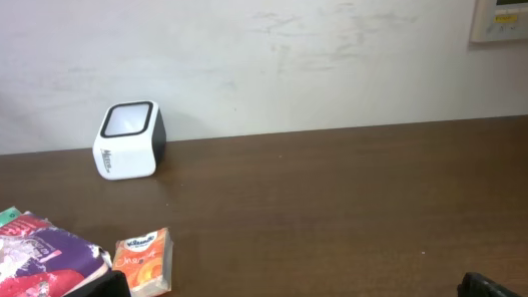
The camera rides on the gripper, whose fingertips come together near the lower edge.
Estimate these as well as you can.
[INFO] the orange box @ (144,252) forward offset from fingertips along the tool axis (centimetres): 18.9
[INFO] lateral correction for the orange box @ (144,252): left
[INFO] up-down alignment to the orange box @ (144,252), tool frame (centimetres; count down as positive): 13.9
